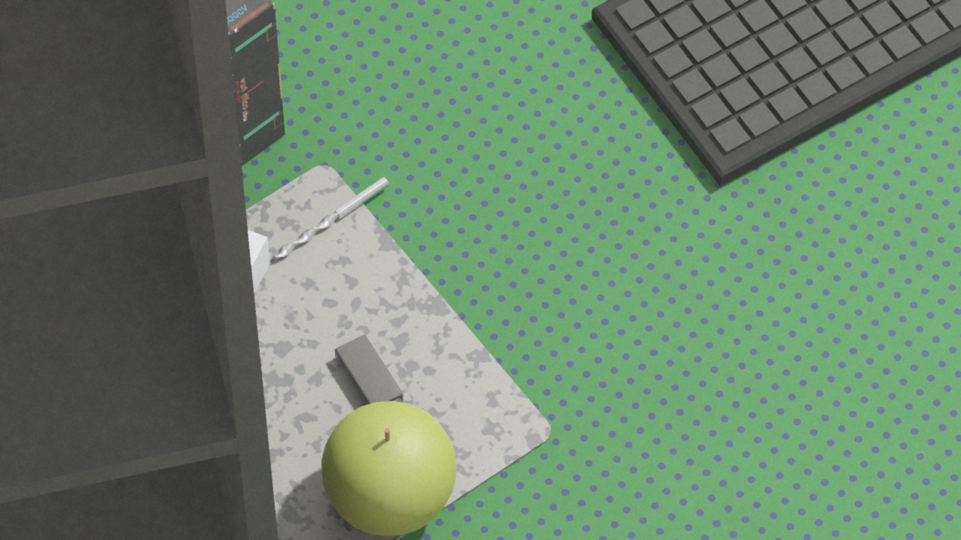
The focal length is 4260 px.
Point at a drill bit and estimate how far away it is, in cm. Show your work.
Location: (333, 217)
Opposite edges: (273, 258), (387, 180)
Span in the image = √((387 - 273)² + (258 - 180)²) = 138 px
Real span ≈ 7.8 cm
Distance = focal length × real span / span in the image = 4260 × 7.8 / 138 = 240.8 cm
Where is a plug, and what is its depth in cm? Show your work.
Location: (368, 372)
Opposite edges: (353, 385), (384, 365)
Span in the image = √((384 - 353)² + (385 - 365)²) = 37 px
Real span ≈ 2.0 cm
Distance = focal length × real span / span in the image = 4260 × 2.0 / 37 = 230.3 cm
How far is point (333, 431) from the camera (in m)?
2.200
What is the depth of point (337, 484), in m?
2.183
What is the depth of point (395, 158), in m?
2.340
